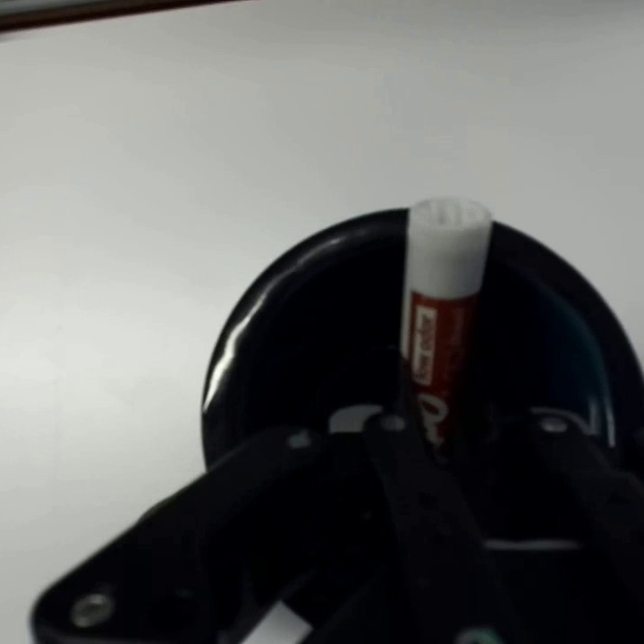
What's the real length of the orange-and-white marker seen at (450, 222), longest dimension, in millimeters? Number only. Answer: 62
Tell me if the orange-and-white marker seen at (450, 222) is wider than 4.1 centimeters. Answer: no
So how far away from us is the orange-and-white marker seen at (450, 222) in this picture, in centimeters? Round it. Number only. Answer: 15
